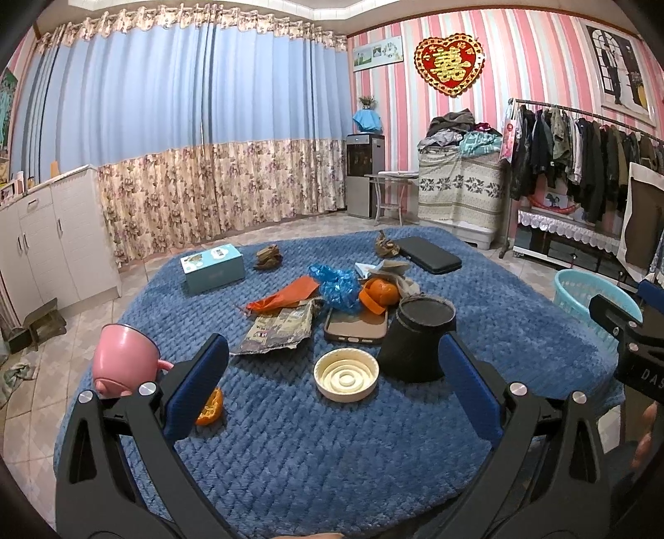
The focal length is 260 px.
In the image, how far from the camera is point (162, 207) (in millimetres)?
1926

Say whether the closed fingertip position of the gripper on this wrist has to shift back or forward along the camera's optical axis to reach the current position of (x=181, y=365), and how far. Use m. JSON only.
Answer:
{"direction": "back", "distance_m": 0.055}

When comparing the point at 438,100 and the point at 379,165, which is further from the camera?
the point at 379,165

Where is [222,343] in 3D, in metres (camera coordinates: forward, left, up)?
(0.099, 0.047, -0.034)

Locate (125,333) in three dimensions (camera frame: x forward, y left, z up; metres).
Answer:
(0.191, 0.211, -0.071)

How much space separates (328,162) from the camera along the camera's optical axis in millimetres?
3016

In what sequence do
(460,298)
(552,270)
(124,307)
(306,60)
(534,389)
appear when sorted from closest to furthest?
(534,389)
(460,298)
(124,307)
(552,270)
(306,60)

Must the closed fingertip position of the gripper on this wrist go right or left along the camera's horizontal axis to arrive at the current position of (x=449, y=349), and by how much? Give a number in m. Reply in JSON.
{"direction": "right", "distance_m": 0.050}

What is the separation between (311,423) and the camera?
0.192m

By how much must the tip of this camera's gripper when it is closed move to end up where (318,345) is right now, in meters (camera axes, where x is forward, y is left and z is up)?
(0.158, 0.015, -0.061)

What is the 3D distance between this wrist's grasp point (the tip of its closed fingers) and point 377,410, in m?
0.126

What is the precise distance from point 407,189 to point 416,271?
8.254ft

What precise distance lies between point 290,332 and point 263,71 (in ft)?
9.535

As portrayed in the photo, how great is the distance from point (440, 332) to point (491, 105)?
272.9 cm

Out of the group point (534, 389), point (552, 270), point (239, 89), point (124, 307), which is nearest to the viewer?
point (534, 389)

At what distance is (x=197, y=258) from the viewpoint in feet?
1.395

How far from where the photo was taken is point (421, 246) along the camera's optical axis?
1.730 feet

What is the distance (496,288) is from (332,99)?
3.218 meters

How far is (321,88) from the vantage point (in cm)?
261.2

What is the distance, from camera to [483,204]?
6.116 ft

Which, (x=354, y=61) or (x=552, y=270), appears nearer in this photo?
(x=552, y=270)

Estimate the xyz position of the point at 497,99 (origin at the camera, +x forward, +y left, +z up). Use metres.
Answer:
(1.730, -1.628, 1.616)

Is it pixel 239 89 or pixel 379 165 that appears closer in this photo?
pixel 239 89

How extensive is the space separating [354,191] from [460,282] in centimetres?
285.3

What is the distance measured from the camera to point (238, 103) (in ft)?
6.847

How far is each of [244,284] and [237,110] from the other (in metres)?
2.443

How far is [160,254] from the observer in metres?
2.036
